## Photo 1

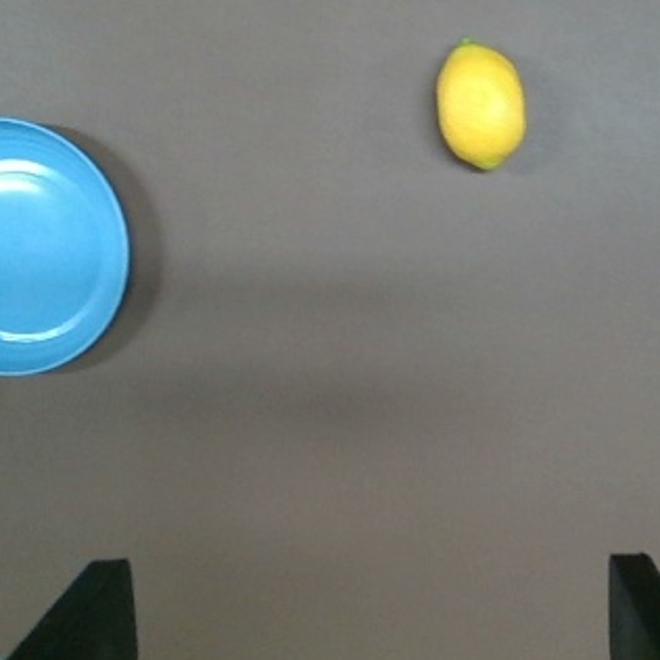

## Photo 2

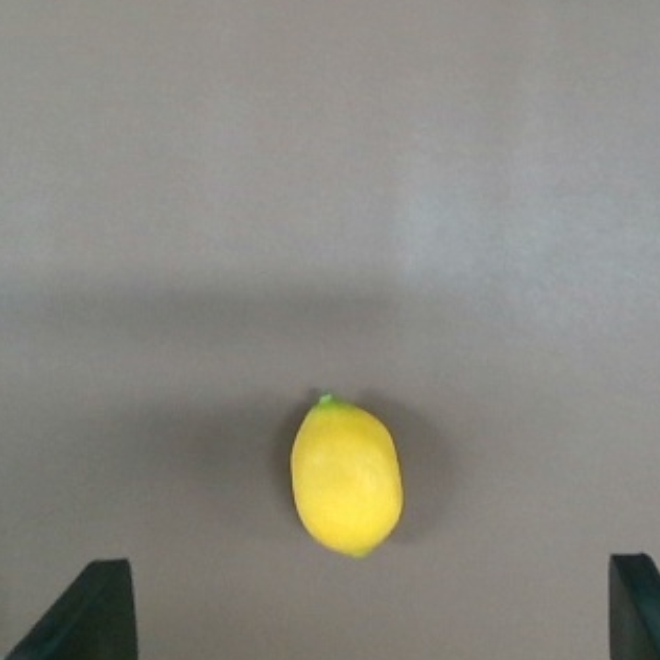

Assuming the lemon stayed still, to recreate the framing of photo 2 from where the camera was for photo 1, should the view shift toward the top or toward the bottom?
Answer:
toward the top
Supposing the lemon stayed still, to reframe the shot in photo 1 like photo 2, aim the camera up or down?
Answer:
up
